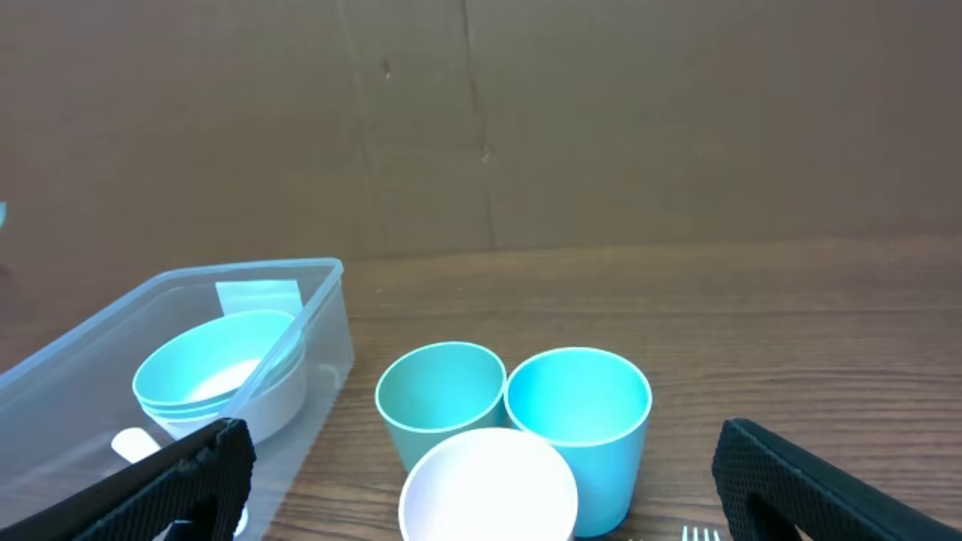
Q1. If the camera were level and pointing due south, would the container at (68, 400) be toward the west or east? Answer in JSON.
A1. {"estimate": "east"}

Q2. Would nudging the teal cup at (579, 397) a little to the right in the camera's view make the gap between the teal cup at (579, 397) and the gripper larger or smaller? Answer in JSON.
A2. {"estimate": "larger"}

